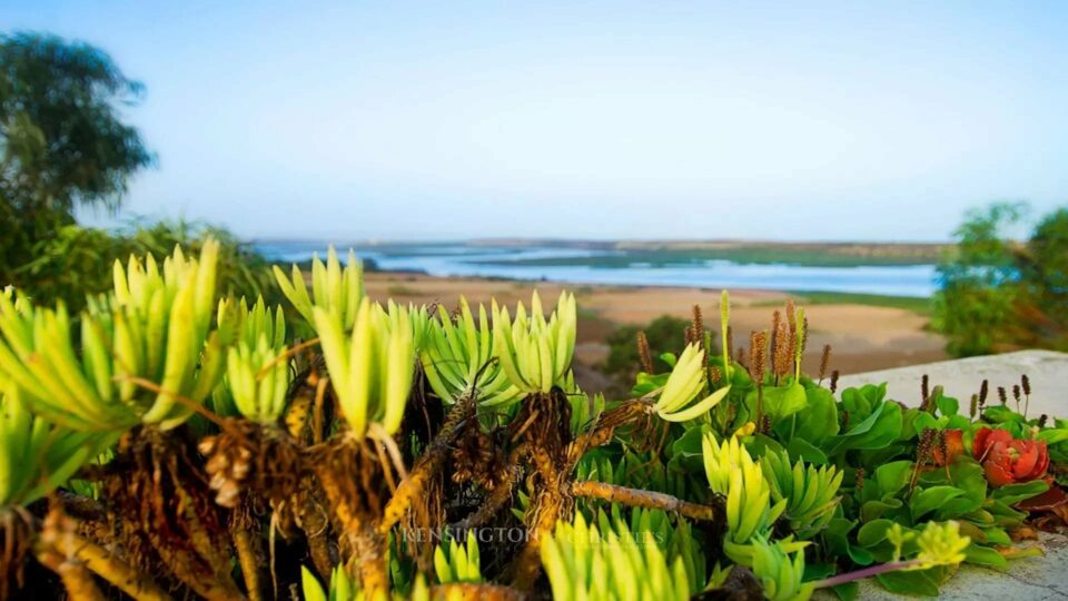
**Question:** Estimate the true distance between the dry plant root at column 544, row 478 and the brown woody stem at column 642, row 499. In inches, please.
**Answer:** Close to 3.6 inches.

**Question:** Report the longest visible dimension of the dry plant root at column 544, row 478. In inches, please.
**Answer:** around 6.1 inches

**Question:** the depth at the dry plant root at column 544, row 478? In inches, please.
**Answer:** 33.0 inches.

